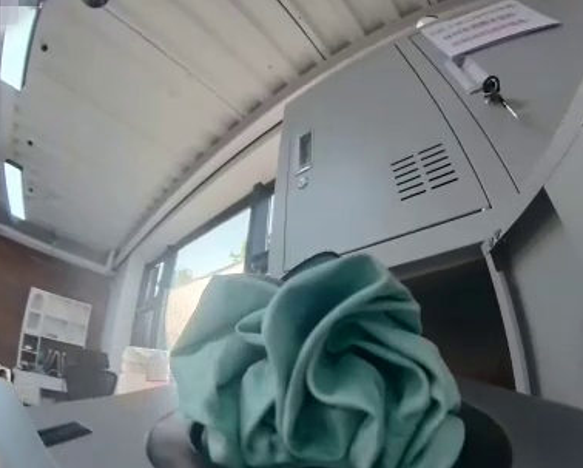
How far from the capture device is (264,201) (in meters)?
1.873

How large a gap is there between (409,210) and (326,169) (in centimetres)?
16.1

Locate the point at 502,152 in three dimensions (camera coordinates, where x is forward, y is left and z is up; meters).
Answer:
(0.176, -0.214, 0.090)

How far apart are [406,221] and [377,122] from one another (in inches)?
7.05

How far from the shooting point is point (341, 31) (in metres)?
1.157

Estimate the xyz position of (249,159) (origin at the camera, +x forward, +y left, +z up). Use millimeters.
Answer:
(1708, 320, 542)

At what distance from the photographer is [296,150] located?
430mm

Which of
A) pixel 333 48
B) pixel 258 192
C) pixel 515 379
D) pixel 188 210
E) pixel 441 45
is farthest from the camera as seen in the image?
pixel 188 210

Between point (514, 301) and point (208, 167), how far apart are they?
2069mm

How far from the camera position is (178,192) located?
2.176 meters

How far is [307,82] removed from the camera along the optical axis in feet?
4.309

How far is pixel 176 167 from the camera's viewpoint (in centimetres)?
218.2

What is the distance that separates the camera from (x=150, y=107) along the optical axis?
161.1 centimetres

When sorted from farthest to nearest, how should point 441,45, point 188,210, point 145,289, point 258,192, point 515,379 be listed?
1. point 145,289
2. point 188,210
3. point 258,192
4. point 441,45
5. point 515,379

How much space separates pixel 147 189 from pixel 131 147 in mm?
583

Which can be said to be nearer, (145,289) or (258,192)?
(258,192)

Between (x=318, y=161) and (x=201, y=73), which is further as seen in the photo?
(x=201, y=73)

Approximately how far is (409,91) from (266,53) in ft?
4.658

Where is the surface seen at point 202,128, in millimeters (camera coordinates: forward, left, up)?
(1812, 733, 840)

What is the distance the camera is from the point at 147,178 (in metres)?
2.282

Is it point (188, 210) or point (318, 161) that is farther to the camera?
point (188, 210)

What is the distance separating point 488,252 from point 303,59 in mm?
1650

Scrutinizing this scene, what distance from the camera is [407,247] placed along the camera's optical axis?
216 millimetres
